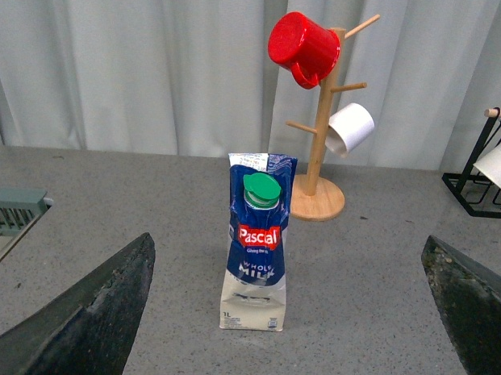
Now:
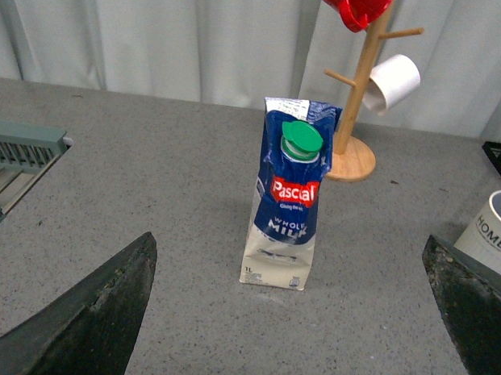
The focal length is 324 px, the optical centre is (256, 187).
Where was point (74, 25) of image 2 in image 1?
[55, 92]
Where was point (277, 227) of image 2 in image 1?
[246, 270]
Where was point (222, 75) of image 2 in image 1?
[196, 129]
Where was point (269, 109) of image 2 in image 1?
[231, 164]
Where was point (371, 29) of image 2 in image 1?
[324, 84]
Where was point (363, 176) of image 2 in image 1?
[334, 214]
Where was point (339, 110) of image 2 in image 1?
[294, 160]
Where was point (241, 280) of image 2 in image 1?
[221, 325]
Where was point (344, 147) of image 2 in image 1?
[314, 189]
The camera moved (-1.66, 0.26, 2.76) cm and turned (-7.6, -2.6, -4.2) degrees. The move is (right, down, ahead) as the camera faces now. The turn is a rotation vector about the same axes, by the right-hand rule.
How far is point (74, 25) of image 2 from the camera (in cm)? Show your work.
In image 1: (55, 92)
Lens distortion: small
Without the rotation = (55, 92) rotated by (7.6, 2.6, 4.2) degrees = (74, 32)
Shift in y = 32 - 25 = 7 px, too small to triangulate
Depth ≈ 60.8 cm
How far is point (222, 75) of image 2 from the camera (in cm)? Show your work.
In image 1: (196, 129)
Lens distortion: small
Without the rotation = (196, 129) rotated by (7.6, 2.6, 4.2) degrees = (215, 80)
Shift in x = 215 - 222 = -7 px, too small to triangulate
Depth ≈ 64.5 cm
